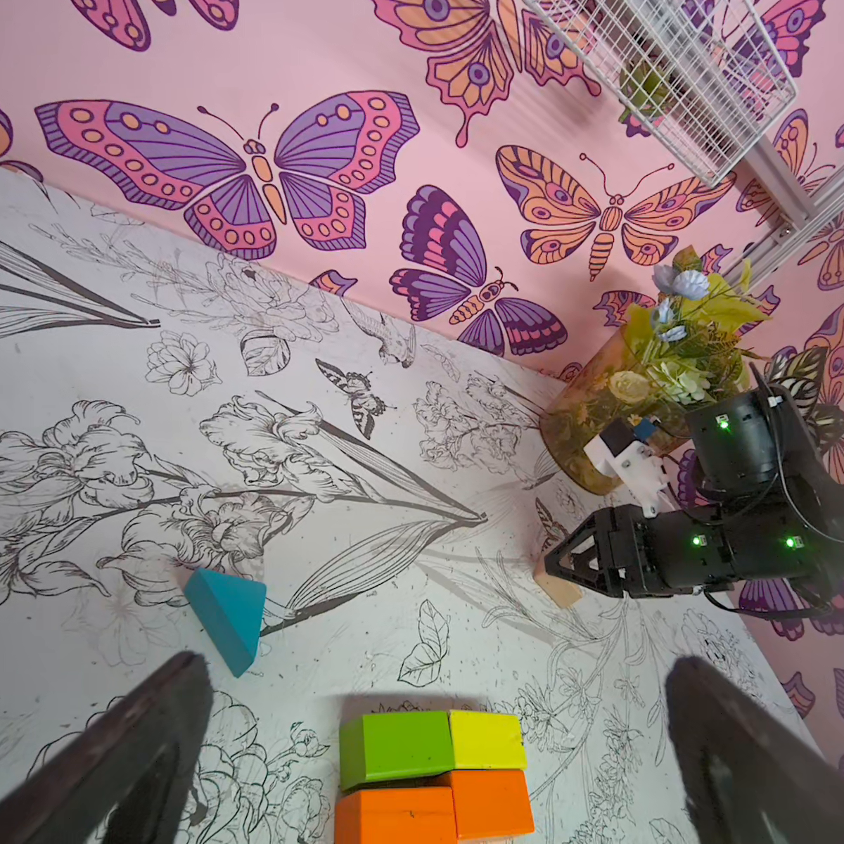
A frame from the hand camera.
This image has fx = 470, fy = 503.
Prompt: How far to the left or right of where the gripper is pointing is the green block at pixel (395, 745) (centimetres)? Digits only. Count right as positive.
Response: -2.6

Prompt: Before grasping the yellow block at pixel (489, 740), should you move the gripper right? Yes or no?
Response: yes

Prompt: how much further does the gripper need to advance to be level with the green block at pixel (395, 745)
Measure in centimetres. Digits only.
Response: 9.9

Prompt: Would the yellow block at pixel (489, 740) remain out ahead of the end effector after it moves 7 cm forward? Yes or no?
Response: yes

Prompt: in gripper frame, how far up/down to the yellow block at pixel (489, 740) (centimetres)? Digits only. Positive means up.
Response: -22.7

